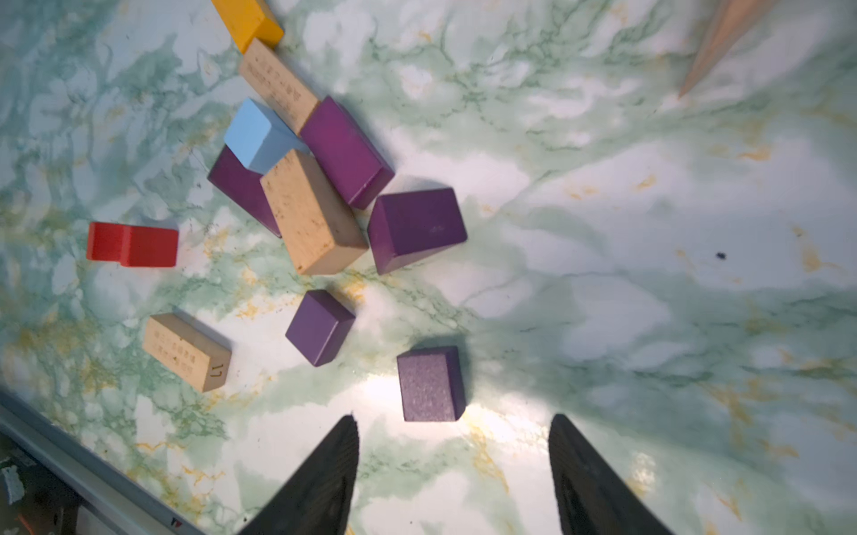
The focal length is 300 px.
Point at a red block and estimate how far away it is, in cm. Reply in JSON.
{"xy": [133, 244], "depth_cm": 21.2}
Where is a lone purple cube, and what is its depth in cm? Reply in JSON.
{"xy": [429, 384], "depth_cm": 14.6}
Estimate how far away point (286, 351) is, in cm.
19.5
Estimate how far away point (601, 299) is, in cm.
13.6
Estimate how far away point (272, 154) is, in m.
0.177
